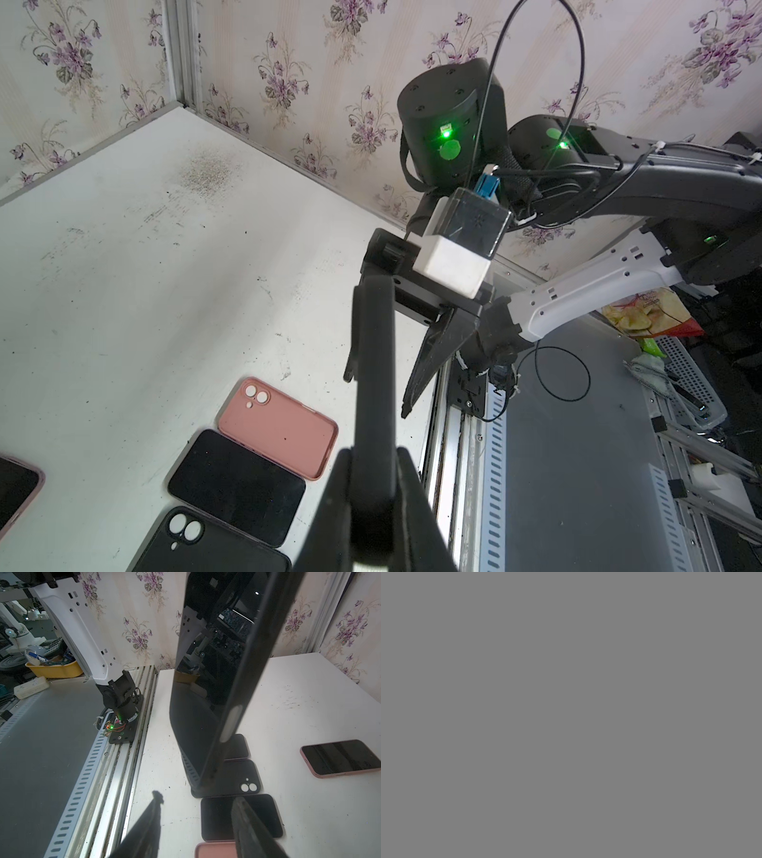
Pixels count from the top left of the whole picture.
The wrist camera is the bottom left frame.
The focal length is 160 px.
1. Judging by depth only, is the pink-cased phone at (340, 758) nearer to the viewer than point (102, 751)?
yes
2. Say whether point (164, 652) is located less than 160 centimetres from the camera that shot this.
yes
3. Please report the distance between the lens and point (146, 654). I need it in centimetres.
73.3 centimetres
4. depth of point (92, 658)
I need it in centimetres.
36.9 centimetres
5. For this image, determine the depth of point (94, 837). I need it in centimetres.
32.7 centimetres
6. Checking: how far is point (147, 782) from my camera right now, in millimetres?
385 millimetres
